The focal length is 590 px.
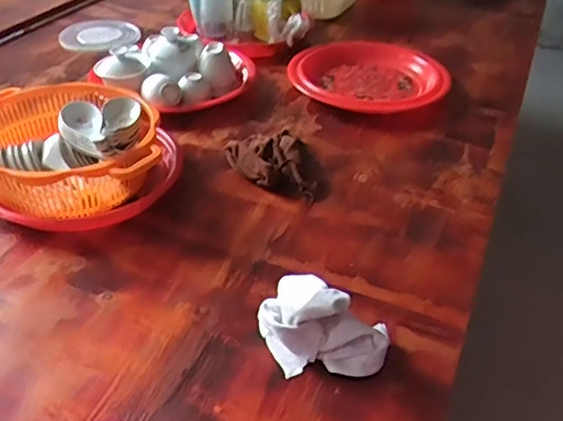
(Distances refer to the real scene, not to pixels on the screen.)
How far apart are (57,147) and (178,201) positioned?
6.41 inches

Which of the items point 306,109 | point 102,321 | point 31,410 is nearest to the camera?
point 31,410

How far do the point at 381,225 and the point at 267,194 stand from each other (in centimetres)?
14.2

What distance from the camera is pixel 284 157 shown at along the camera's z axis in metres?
0.736

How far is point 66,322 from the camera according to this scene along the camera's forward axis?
0.556 metres

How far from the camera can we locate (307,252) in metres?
0.641

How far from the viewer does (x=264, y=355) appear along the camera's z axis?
0.534 meters

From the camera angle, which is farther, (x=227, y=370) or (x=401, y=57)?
(x=401, y=57)

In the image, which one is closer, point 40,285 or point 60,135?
point 40,285

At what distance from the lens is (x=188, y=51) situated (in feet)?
3.010

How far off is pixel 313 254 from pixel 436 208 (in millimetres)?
183

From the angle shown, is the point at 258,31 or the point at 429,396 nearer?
the point at 429,396

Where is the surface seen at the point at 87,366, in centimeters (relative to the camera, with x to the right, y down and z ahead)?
(-17.1, 13.8, 52.0)

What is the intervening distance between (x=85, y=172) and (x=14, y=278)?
129mm

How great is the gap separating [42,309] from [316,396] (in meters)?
0.275

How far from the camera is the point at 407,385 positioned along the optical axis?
51.3 cm

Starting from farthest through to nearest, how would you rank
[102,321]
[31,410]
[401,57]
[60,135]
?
[401,57] > [60,135] > [102,321] > [31,410]

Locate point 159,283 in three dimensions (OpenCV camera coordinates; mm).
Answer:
(-125, 75, 605)

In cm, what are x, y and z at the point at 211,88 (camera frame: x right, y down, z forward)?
(-10.6, -18.5, 89.2)

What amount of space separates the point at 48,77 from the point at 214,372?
66.2 centimetres

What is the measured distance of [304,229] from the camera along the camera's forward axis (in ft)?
2.181

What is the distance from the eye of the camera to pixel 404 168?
0.782 m

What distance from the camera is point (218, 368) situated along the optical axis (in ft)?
1.699
